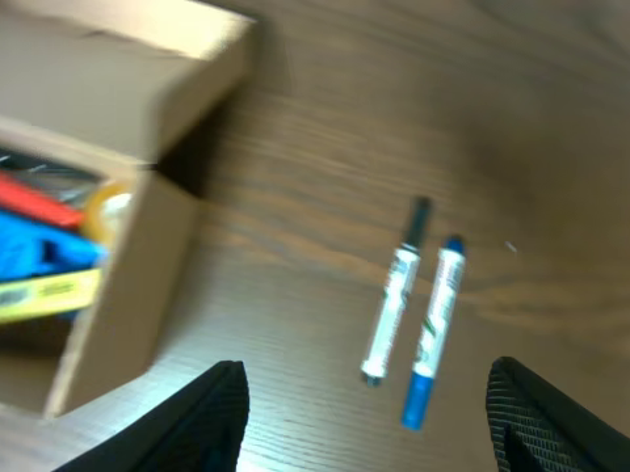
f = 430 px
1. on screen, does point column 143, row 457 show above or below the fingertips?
Below.
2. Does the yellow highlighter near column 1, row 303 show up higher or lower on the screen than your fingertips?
Higher.
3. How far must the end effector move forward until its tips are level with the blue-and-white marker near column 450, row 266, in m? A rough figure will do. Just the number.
0.22
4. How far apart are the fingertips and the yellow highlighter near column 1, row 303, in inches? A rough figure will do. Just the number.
11
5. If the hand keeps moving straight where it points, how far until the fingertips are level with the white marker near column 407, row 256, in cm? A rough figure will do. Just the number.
21
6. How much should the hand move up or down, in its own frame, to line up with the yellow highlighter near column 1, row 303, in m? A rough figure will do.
down: 0.08
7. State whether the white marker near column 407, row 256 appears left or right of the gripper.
right
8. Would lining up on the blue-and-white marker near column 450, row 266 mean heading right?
Yes.
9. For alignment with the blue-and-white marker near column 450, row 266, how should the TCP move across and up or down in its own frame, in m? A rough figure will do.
right: 0.07 and down: 0.09
